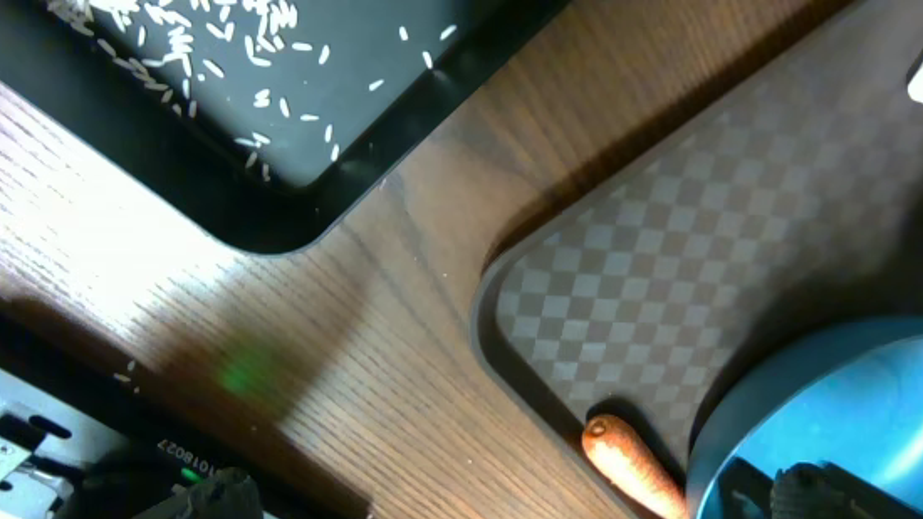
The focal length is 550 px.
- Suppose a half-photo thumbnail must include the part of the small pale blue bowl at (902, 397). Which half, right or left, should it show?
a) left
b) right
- b
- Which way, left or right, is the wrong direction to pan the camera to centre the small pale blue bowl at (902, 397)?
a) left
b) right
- a
